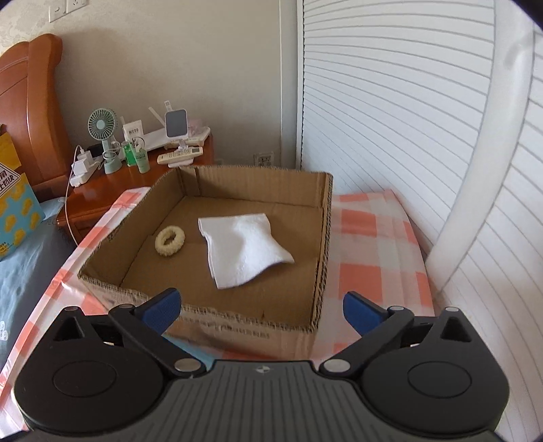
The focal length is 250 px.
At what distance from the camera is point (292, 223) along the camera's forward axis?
0.364 m

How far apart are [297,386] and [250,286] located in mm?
236

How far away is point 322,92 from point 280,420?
777 millimetres

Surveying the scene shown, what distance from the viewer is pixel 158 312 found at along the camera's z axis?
0.107 metres

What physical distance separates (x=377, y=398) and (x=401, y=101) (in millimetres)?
455

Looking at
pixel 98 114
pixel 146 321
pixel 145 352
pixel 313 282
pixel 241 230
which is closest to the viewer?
pixel 145 352

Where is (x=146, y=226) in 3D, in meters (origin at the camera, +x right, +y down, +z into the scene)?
(-0.169, -0.009, 0.340)

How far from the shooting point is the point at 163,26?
59.1 cm

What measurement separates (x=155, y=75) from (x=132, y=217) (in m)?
0.692

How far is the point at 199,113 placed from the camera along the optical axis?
2.756 feet

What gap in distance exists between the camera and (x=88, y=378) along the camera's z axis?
4.1cm

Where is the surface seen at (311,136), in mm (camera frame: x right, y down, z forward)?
(165, -331, 817)

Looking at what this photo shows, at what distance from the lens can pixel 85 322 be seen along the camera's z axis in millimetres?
70

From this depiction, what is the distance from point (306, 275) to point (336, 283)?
0.135ft

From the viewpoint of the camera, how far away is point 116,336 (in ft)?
0.245

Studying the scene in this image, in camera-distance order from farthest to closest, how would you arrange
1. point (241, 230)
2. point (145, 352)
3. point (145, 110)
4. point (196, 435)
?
1. point (145, 110)
2. point (241, 230)
3. point (145, 352)
4. point (196, 435)

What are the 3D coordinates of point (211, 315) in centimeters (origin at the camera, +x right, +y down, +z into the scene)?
(-3.9, 6.3, 18.6)

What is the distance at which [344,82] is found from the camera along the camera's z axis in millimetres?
512

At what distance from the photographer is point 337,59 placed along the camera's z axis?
1.651ft

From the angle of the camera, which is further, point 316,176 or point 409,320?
point 316,176

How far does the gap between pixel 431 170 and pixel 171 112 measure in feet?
2.129

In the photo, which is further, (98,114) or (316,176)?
(98,114)

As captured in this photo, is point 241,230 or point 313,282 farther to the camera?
point 241,230
